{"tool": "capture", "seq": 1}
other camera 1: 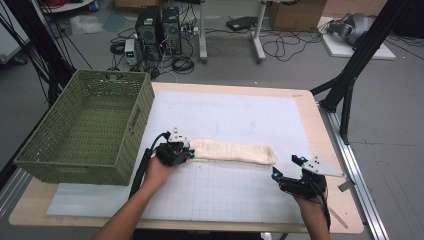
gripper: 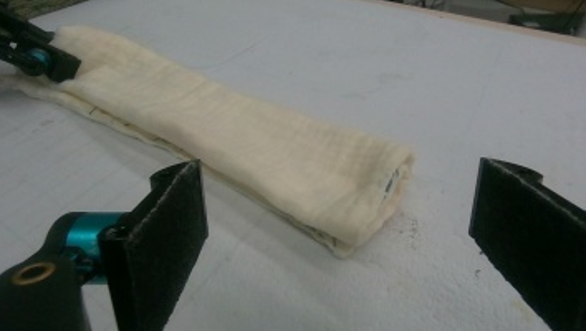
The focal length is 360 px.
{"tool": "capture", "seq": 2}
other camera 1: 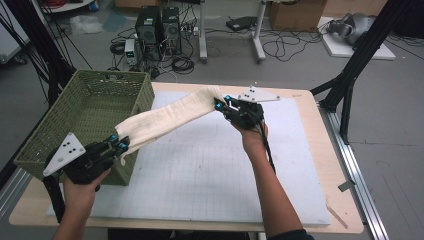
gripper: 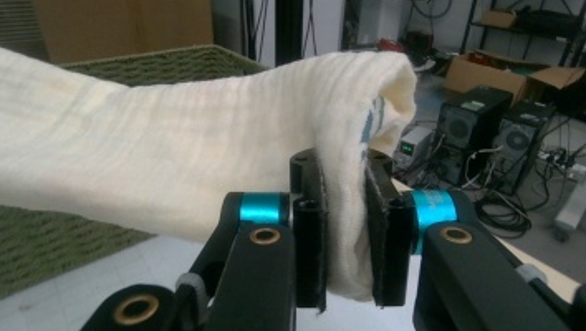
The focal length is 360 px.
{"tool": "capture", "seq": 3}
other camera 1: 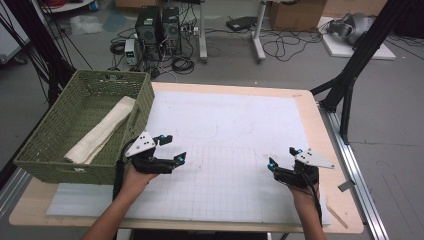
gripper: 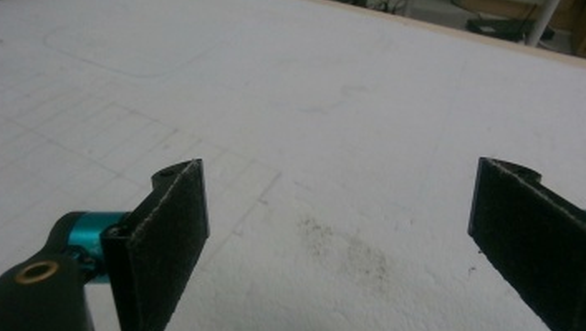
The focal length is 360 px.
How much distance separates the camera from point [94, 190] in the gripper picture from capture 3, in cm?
19.3 cm
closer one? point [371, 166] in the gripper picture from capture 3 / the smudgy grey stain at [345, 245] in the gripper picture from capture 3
The smudgy grey stain at [345, 245] in the gripper picture from capture 3
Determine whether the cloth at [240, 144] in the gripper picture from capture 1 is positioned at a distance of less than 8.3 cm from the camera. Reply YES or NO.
NO
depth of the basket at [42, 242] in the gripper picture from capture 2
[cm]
30.6 cm
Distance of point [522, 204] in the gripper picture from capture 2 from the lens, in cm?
151.5 cm
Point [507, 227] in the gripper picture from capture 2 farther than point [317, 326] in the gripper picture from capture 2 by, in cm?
110.1 cm
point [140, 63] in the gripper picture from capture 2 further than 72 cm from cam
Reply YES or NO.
NO
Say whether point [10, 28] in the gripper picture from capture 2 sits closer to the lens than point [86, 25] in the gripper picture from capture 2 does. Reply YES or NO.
NO
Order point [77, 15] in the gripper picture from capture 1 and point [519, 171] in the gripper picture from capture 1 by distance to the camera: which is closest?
Point [519, 171] in the gripper picture from capture 1
